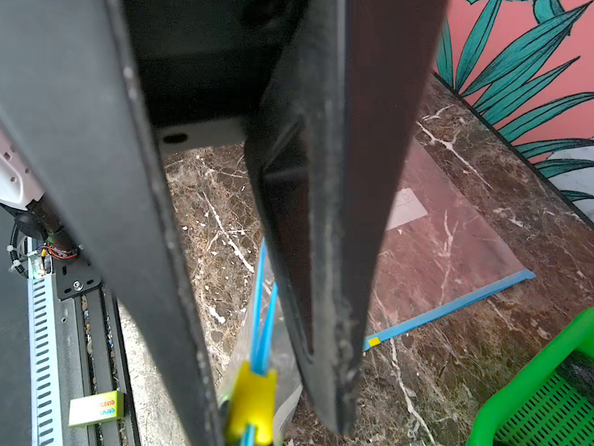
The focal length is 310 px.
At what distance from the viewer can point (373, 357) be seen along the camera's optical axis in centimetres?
43.8

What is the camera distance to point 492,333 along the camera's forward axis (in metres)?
0.469

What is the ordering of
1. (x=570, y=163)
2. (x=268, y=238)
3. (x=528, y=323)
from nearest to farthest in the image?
(x=268, y=238) < (x=528, y=323) < (x=570, y=163)

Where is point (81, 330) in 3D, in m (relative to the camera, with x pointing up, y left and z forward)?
(-0.147, 0.316, 0.404)

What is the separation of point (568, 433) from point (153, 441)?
1.597 feet

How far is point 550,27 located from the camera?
55.6 cm

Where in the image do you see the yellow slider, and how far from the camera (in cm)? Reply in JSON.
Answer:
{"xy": [251, 406], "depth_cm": 7.9}

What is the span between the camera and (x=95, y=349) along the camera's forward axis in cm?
39.6

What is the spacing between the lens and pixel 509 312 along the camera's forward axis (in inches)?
19.13

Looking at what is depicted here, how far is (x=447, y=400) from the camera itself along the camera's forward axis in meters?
0.423

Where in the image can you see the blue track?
(258, 324)

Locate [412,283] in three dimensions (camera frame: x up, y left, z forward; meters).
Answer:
(-0.082, -0.161, 0.494)

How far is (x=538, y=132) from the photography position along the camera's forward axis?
2.026ft

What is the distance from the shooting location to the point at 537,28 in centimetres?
57.0

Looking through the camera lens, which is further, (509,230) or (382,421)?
(509,230)

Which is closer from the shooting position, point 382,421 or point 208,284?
point 382,421

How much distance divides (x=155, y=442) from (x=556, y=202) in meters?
0.676

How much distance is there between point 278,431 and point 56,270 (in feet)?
1.317

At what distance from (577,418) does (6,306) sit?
77.4 centimetres
